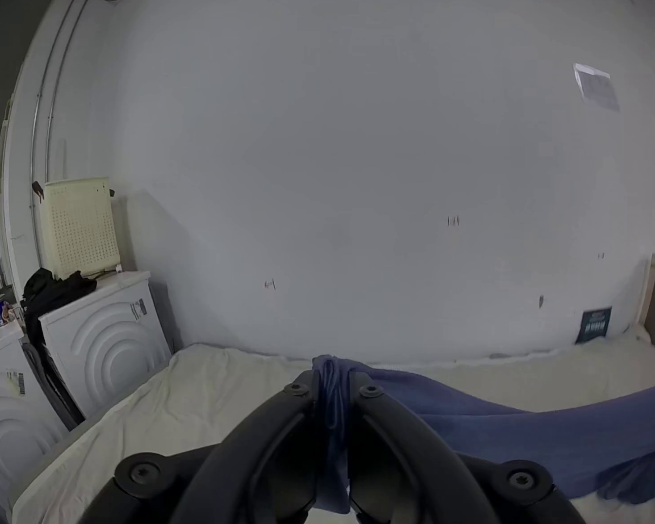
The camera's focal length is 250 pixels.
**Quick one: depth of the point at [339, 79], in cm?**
67.8 cm.

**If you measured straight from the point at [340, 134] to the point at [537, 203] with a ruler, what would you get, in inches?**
26.2 in.

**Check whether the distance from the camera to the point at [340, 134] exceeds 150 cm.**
Nope.

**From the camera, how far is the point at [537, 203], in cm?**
60.5 cm.

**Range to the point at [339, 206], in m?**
0.788 m.

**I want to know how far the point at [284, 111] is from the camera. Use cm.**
75.3 cm.

